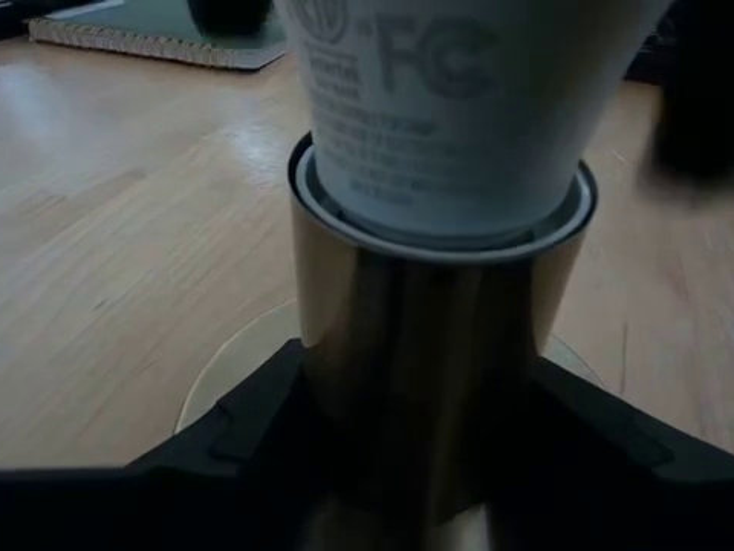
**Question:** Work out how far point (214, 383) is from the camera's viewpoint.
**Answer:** From the look of it, point (214, 383) is 5 inches from the camera.

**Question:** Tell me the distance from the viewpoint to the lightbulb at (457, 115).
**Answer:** The depth of the lightbulb at (457, 115) is 2 inches.

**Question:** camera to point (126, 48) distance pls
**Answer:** From the look of it, point (126, 48) is 13 inches from the camera.

